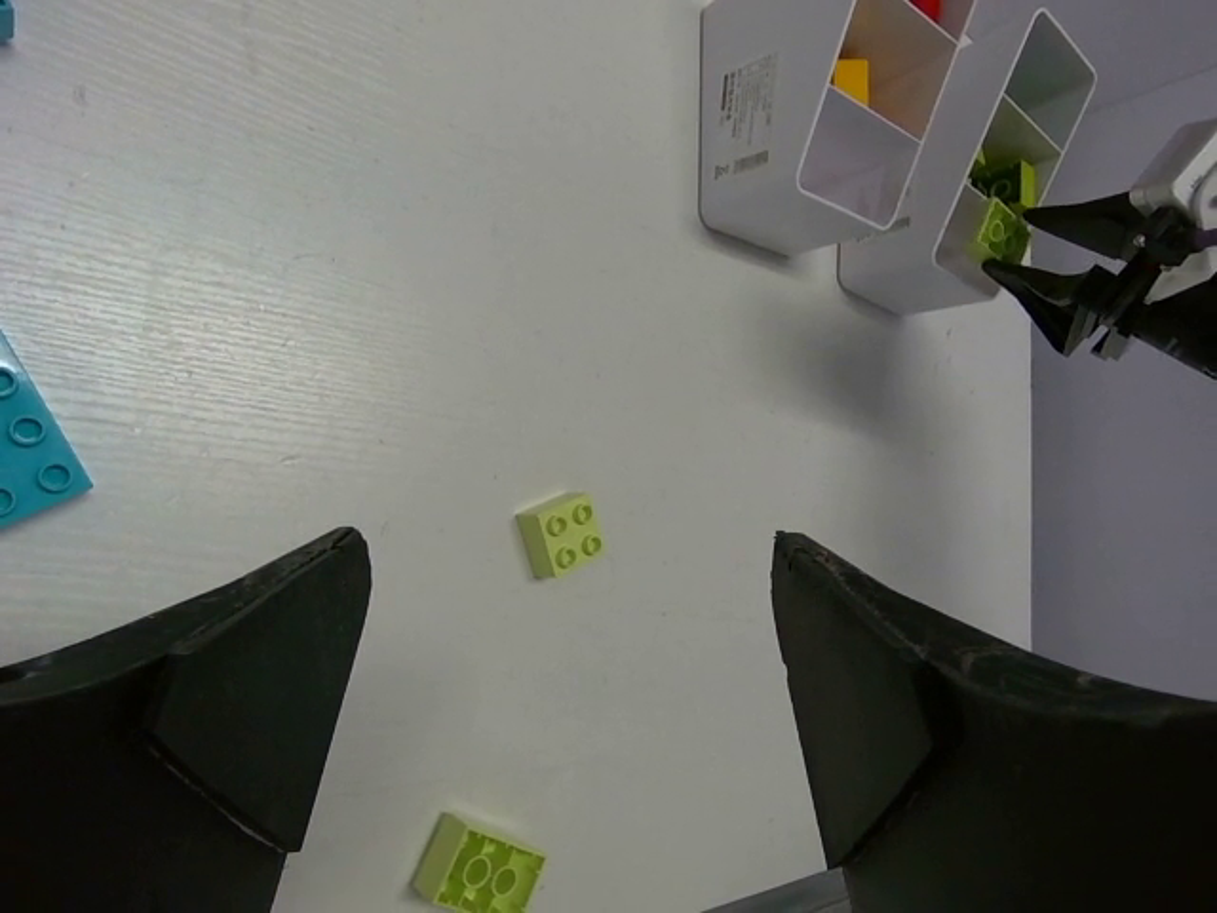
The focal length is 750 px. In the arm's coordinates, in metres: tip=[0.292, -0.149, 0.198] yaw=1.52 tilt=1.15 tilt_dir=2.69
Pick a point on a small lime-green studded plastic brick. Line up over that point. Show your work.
Small lime-green studded plastic brick: at (560, 531)
Going straight down, the gripper lands at: (277, 547)
Offset right in the picture ≈ 0.119 m
Offset up in the picture ≈ 0.008 m
Picture right, in the arm's axes = (cos(yaw), sin(yaw)) = (cos(1.52), sin(1.52)) = (0.051, 0.999)
Picture up, in the arm's axes = (-sin(yaw), cos(yaw)) = (-0.999, 0.051)
Move = offset right · picture right + offset up · picture up = 0.119 · (0.051, 0.999) + 0.008 · (-0.999, 0.051) = (-0.002, 0.119) m
New position = tip + move = (0.292, -0.149) + (-0.002, 0.119) = (0.290, -0.030) m
Length of the move = √((-0.002)² + 0.119²) = 0.119 m
Lined up before the move (within 0.02 m)? 0.119 ≥ 0.02, so no
